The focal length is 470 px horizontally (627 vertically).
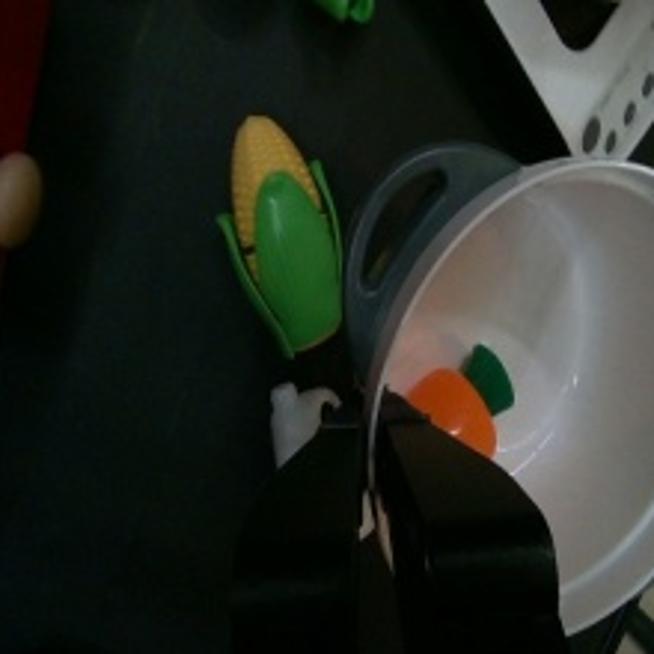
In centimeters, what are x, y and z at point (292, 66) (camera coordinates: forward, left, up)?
(21.5, 1.6, 9.0)

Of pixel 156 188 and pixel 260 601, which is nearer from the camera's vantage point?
pixel 260 601

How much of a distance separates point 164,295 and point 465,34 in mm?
175

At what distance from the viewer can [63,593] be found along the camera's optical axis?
0.234 m

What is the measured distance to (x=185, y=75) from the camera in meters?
0.206

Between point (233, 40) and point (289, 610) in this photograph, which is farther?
point (233, 40)

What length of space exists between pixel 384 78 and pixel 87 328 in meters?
0.164

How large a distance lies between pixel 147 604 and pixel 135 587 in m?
0.010

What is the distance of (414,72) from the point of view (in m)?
0.227

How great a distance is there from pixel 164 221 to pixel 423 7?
144mm

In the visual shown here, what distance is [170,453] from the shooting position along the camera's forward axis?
0.766ft

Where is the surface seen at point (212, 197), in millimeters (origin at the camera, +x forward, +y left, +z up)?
(217, 53, 45)

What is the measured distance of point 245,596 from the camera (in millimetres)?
70

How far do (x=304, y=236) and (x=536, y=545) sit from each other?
5.50 inches

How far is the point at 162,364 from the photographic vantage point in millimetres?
225

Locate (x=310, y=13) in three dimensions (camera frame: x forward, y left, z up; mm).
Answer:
(212, 7, 107)

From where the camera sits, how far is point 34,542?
8.90 inches

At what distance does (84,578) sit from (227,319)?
0.122 meters

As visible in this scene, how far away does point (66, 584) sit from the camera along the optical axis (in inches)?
9.18

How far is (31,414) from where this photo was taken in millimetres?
216
